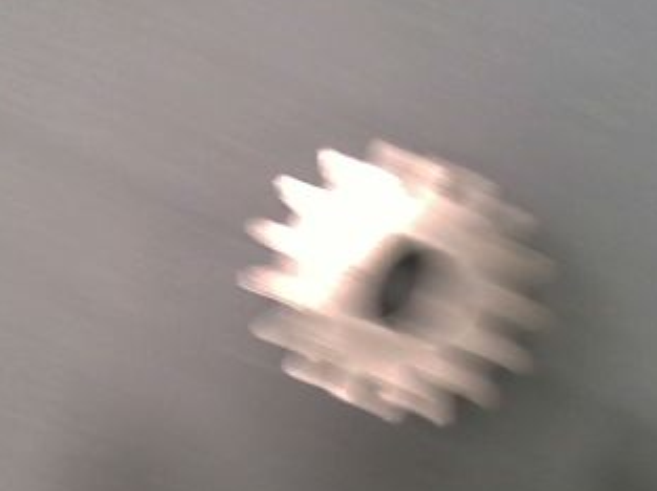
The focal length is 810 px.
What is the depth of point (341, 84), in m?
0.15
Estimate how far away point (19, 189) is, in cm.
15.3
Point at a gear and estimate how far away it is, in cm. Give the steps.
Pixel: (399, 280)
Endpoints: (343, 400), (447, 164)
Size in pixels = sqrt((447 - 343)^2 + (400 - 164)^2) = 258 px
Physical size: about 4.2 cm
Distance from the camera = focal length * physical size / size in pixels = 810 * 4.2 / 258 = 13.2 cm
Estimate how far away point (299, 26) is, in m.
0.15
